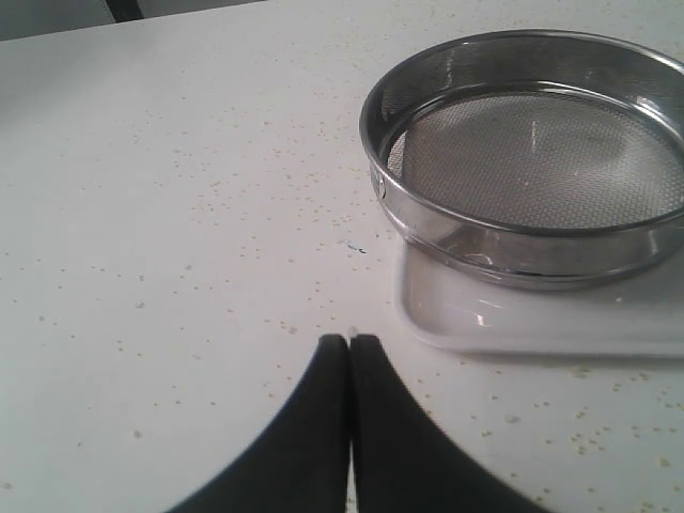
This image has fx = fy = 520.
To slide the sieve toward the centre of the photo, which side of it should I push, right or left?
Answer: right
Rotating the image by a full turn, which half holds the sieve, left or right?
Answer: right
